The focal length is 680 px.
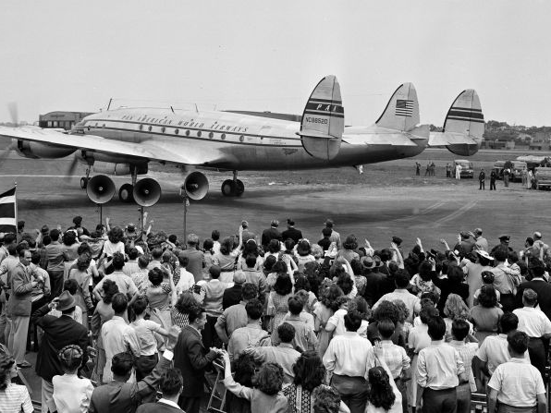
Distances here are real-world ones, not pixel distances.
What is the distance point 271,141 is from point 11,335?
1993 cm

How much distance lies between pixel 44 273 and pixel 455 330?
21.0 feet

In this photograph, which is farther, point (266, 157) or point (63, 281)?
point (266, 157)

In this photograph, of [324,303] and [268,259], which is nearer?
[324,303]

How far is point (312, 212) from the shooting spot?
93.0 feet

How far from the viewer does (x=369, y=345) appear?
7251 millimetres

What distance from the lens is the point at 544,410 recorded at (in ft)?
22.6

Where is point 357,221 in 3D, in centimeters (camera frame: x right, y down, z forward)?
(314, 57, 2611)

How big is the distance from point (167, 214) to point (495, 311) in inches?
789

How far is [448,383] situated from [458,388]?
0.86ft

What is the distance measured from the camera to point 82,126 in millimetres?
36401

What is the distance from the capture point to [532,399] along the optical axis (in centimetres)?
689

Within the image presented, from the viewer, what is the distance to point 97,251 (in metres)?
13.5

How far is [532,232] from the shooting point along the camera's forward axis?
78.3 feet

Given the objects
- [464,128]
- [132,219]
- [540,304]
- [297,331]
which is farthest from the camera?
[464,128]

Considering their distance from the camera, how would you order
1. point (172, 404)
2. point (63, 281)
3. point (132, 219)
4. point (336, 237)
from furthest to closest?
1. point (132, 219)
2. point (336, 237)
3. point (63, 281)
4. point (172, 404)

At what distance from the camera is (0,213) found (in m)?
14.3

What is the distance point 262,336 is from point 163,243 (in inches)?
256

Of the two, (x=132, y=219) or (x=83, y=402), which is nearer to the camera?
(x=83, y=402)

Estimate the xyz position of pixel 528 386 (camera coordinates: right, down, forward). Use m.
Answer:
(2.55, 1.82, 6.91)

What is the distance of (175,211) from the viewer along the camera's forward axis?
2880 centimetres

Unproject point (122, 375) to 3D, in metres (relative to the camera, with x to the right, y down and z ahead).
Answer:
(-1.46, 1.61, 6.42)

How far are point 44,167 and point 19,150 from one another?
1132 inches
